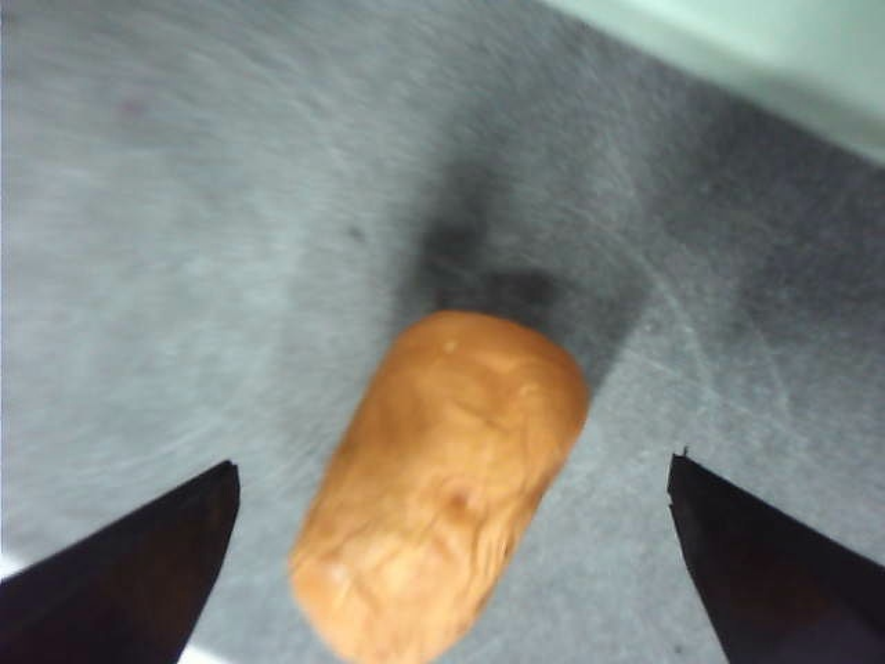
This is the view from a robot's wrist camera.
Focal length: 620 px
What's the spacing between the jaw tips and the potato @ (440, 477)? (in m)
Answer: 0.004 m
